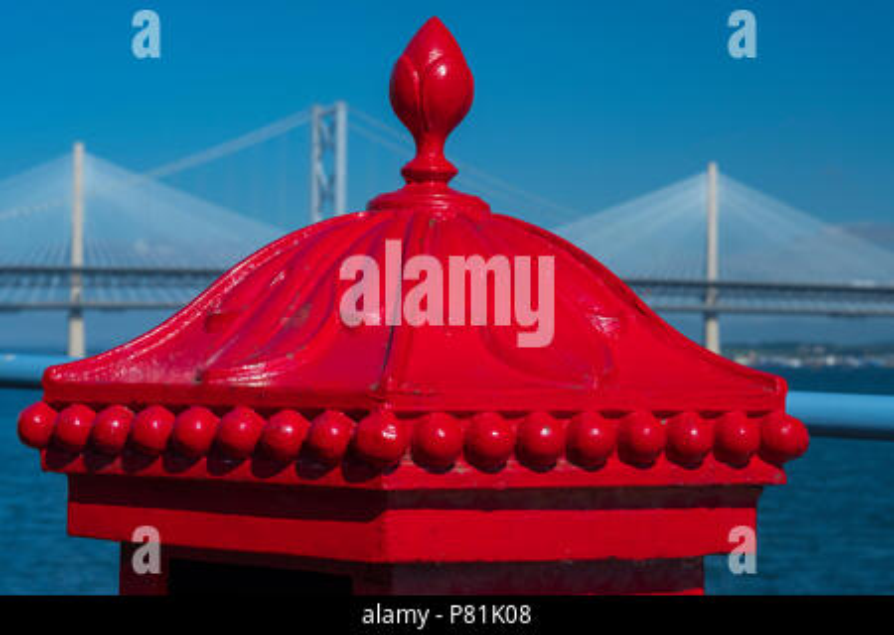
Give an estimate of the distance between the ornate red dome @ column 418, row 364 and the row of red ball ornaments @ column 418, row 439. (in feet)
0.2 ft

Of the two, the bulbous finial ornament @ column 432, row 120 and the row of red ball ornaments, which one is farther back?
the bulbous finial ornament

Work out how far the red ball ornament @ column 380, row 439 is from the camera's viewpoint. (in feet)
4.4 ft

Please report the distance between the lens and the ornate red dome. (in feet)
4.6 ft

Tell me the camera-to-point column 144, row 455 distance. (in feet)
4.7 ft

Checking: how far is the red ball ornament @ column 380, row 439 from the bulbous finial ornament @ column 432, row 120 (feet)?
1.3 ft

